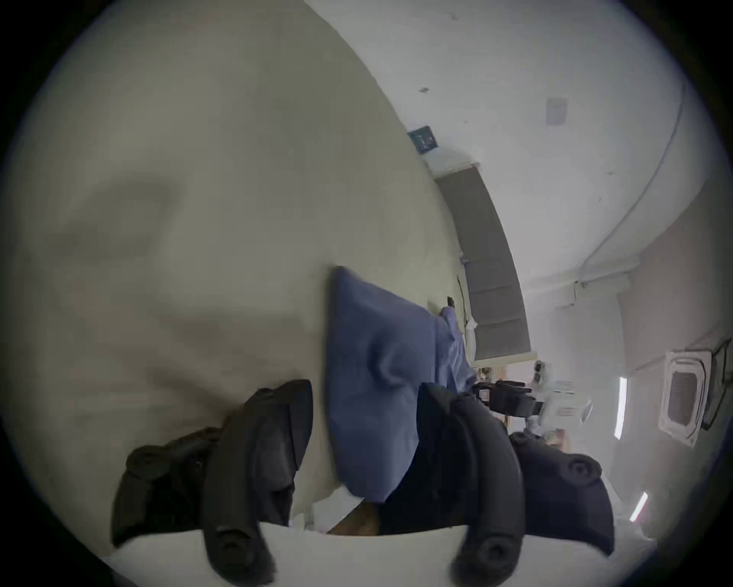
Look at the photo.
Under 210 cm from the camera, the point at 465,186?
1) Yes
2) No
1
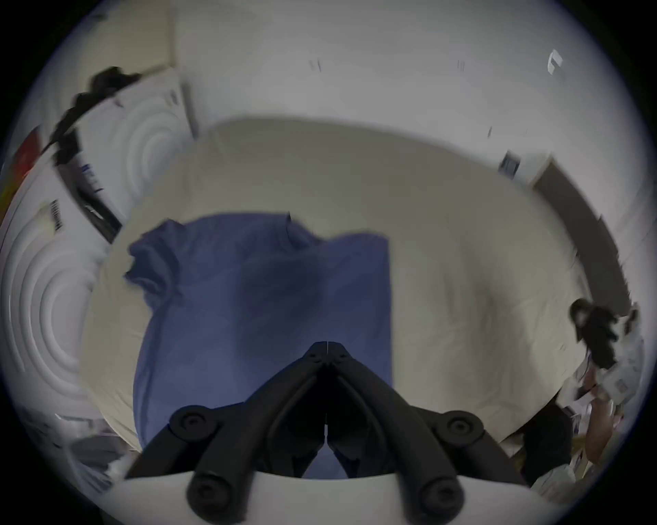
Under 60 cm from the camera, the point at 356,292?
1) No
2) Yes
2
